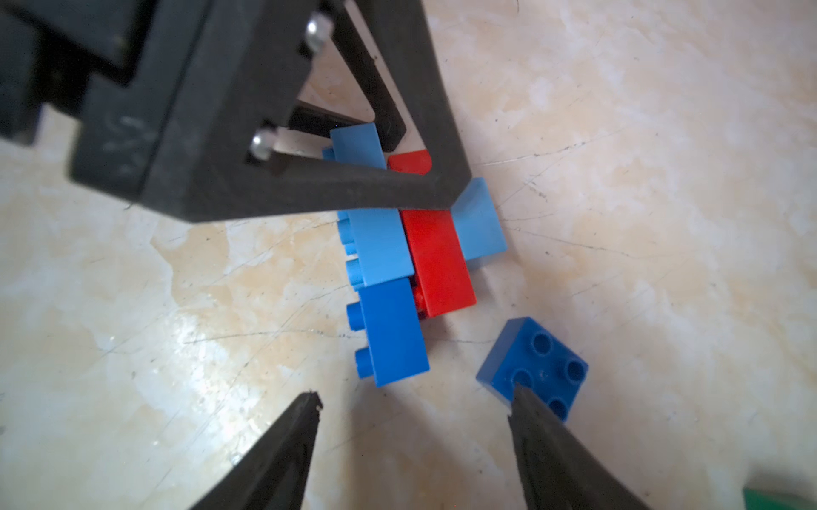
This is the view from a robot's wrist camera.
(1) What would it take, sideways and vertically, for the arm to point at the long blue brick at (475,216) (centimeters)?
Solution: 2.6 centimeters right and 4.7 centimeters up, roughly.
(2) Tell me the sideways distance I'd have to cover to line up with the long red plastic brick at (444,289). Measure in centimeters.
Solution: For the long red plastic brick at (444,289): 1.2 centimeters right.
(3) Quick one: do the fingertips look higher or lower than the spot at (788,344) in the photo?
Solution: The fingertips are lower in the photo.
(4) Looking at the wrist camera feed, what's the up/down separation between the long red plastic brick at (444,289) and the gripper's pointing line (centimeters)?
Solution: That's 2.7 centimeters up, gripper frame.
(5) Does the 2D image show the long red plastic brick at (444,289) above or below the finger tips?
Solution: The long red plastic brick at (444,289) appears above the finger tips in the 2D image.
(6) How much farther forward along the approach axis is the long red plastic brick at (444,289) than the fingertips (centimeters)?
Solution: 2.9 centimeters.
